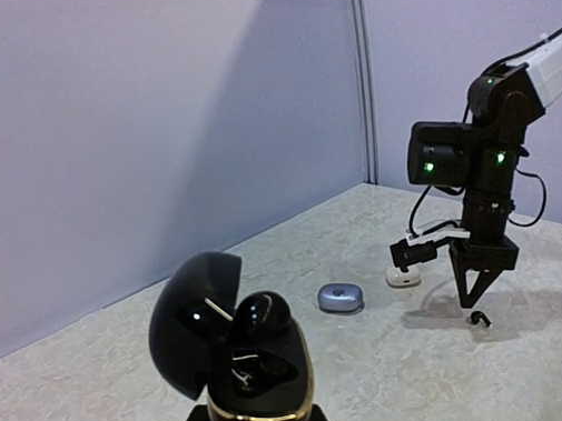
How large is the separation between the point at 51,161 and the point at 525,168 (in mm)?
929

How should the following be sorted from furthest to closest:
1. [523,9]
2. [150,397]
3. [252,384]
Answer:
[523,9]
[150,397]
[252,384]

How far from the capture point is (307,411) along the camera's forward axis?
68 mm

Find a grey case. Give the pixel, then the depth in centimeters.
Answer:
[342, 298], 50.2 centimeters

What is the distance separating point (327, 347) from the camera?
44.3 centimetres

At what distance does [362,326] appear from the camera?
18.69 inches

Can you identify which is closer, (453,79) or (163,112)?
(163,112)

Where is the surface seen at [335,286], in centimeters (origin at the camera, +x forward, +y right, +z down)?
(52.4, 7.8, 10.6)

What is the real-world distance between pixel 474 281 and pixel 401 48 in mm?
658

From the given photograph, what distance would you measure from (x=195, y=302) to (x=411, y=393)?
364 millimetres

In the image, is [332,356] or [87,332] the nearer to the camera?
[332,356]

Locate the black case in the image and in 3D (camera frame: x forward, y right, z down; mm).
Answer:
(256, 393), at (68, -4, 36)

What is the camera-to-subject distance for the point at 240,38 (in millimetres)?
691

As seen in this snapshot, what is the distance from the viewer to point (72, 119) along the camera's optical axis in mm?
503

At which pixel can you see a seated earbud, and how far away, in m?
[260,312], 0.083 m

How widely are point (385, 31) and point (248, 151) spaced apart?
508 mm

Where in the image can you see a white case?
(403, 279)

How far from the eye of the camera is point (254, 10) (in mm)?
700

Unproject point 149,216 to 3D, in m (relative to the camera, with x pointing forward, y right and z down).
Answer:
(0.623, -0.225, 0.009)

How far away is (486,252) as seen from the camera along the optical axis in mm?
375

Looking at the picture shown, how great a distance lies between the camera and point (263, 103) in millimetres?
759

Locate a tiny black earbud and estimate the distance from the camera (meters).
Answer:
(479, 318), 0.439 meters
